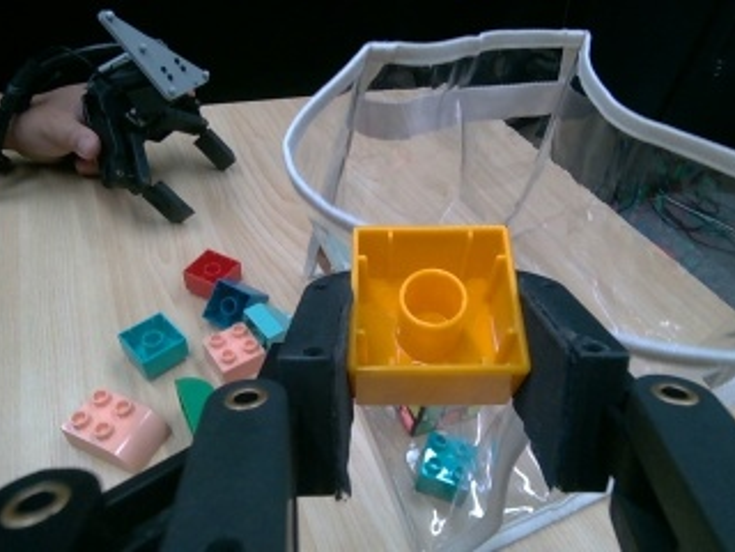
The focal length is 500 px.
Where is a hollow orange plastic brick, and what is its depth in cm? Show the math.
Position in the image: (439, 350)
Endpoints: (438, 226), (438, 403)
Size in pixels = 403 - 226 = 177 px
True size ≈ 3.4 cm
Depth = focal length · true size / size in pixels = 500 · 3.4 / 177 = 9.6 cm
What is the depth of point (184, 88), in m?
0.407
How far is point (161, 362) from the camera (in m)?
0.329
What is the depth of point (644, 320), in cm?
41.6
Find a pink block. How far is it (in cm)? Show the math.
Position in the image: (115, 428)
Endpoints: (77, 410), (157, 450)
Size in pixels = √((157 - 77)² + (450 - 410)²) = 89 px
True size ≈ 5.0 cm
Depth = focal length · true size / size in pixels = 500 · 5.0 / 89 = 28.1 cm
